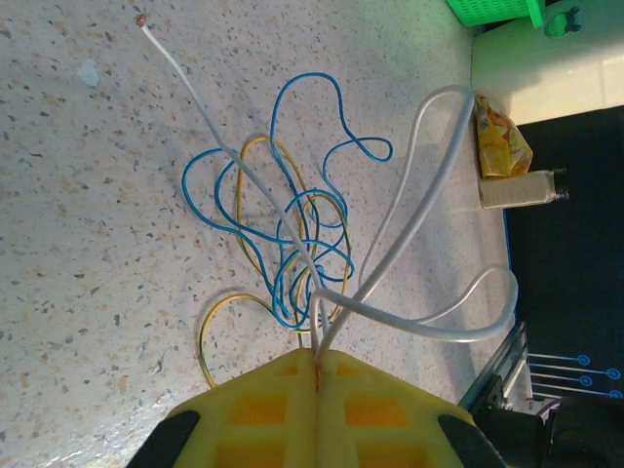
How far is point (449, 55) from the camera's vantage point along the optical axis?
1.602ft

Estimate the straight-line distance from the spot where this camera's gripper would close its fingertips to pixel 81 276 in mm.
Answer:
97

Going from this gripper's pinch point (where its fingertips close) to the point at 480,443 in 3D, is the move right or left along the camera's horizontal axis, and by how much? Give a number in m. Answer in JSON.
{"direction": "right", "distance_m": 0.024}

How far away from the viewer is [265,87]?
219 mm

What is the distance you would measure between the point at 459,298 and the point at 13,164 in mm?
416

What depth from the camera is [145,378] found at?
15.2 cm

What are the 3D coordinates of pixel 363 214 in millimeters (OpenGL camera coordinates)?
(39, 14, -291)

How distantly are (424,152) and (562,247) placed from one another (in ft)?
1.37

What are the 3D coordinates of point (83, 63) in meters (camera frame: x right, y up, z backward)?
(-0.087, 0.064, -0.143)

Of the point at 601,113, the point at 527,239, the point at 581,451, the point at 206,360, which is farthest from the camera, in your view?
the point at 527,239

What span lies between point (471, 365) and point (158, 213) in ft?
1.40

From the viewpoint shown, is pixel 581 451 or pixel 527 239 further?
pixel 527 239

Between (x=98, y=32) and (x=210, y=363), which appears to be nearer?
(x=98, y=32)

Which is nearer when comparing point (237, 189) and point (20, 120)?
point (20, 120)

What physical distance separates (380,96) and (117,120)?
0.779 feet

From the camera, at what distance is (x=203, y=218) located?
0.565 feet

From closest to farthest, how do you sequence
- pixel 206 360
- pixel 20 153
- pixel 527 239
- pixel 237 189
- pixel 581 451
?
pixel 20 153 < pixel 206 360 < pixel 237 189 < pixel 581 451 < pixel 527 239

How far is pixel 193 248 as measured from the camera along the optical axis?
0.17 m

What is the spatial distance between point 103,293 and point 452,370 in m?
0.38

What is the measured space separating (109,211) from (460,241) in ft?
1.34

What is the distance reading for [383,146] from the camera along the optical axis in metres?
0.33

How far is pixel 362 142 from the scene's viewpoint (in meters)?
0.30

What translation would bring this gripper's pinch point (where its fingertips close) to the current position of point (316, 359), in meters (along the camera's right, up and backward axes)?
(0.000, 0.006, 0.009)

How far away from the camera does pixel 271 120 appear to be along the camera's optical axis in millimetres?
208

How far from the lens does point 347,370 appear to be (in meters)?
0.08

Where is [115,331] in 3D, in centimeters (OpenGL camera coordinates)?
(-7.5, -3.8, -14.4)

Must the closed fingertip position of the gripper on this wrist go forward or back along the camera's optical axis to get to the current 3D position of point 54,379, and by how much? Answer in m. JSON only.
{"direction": "forward", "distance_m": 0.034}
